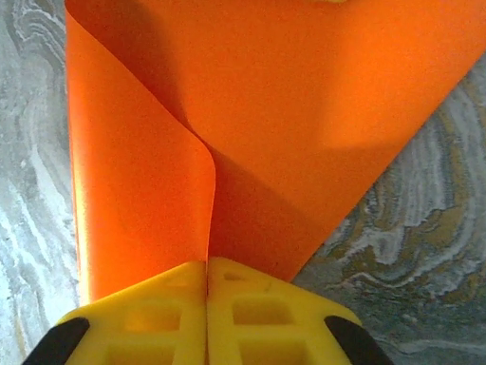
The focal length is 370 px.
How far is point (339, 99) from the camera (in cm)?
8.4
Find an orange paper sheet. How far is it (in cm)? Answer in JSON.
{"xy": [252, 110], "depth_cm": 9.2}
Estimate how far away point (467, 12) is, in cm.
7.5
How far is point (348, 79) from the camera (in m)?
0.083
